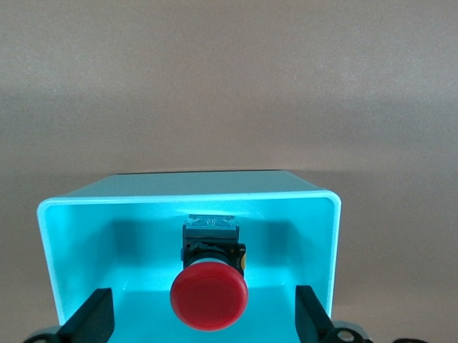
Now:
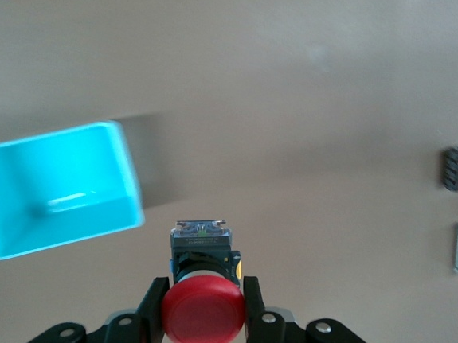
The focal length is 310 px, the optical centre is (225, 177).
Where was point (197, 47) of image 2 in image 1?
[446, 83]
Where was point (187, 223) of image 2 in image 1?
moved
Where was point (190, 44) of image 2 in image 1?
[436, 78]
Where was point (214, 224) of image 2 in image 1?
moved
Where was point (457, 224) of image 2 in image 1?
out of view
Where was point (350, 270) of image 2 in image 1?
out of view
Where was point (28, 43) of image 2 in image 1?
[194, 33]
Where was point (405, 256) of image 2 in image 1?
out of view
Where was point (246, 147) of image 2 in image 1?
out of view
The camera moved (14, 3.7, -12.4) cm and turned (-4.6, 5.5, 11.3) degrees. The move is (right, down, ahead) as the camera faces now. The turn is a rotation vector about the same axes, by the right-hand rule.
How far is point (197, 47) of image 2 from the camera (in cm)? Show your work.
Same point in image 1: (446, 83)
Lens distortion: small
Without the rotation = (446, 83) rotated by (4.6, -5.5, -11.3) degrees = (386, 24)
Parallax in x = 386 − 197 = 189 px
Pixels from centre = 386 − 225 = 161 px
Depth = (focal length × move right − pixels from centre × move ahead) / parallax = (310 × 14 − 161 × (-12.4)) / 189 = (4340 − (-1996.4)) / 189 = 6336.4 / 189 = 33.5 cm
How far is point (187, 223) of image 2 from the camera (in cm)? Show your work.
Same point in image 1: it moved, so can't triangulate
Depth by eye ≈ 20.2 cm
